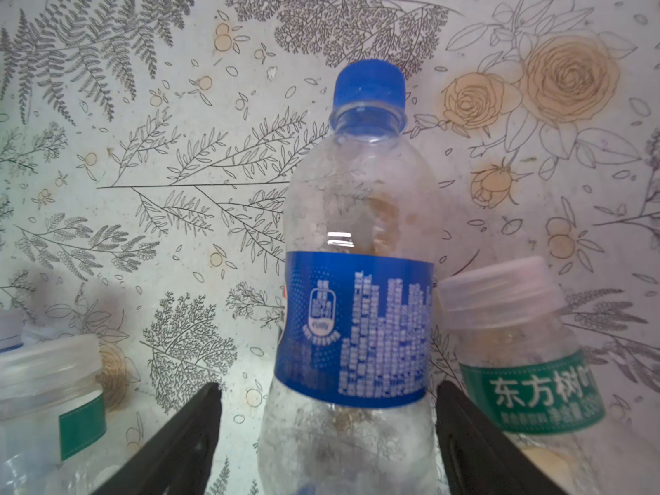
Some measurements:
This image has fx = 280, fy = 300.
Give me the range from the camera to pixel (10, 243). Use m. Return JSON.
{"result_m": 0.185}
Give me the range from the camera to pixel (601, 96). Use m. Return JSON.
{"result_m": 0.123}
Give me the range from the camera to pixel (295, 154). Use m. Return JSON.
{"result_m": 0.149}
